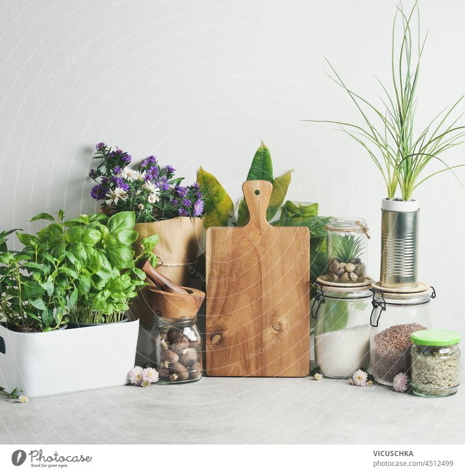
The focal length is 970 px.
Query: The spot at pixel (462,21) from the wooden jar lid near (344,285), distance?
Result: 0.54 m
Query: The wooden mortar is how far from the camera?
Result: 1.66 m
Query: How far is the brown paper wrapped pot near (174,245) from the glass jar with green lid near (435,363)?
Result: 0.50 m
